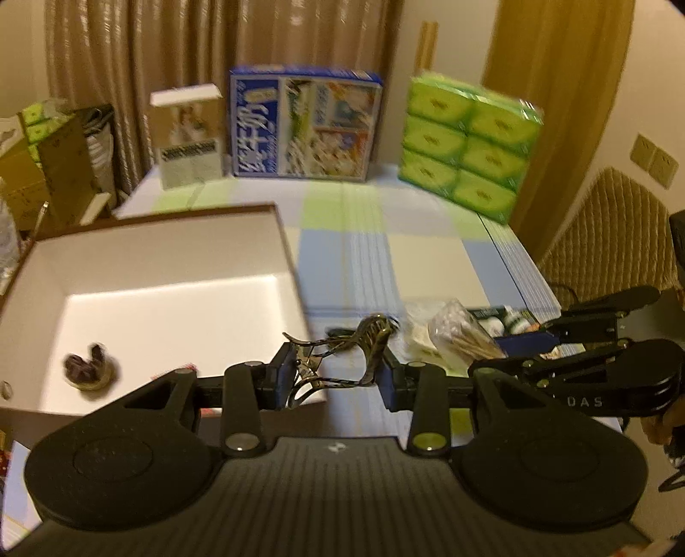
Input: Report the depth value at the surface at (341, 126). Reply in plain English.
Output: It's roughly 0.576 metres from the lens.
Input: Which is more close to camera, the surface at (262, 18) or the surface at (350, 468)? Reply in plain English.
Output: Going with the surface at (350, 468).
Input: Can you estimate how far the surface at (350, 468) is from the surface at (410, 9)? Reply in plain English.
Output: 1.483 metres or so.
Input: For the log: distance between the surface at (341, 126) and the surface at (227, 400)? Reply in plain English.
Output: That's roughly 0.593 metres.
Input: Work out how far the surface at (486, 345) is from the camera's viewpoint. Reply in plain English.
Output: Approximately 0.199 metres.
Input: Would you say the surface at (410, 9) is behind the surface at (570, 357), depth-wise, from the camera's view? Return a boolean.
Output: true
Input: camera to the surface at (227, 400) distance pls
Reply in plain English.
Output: Its depth is about 0.076 metres.
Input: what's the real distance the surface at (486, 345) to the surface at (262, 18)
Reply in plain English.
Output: Straight line: 1.537 metres.
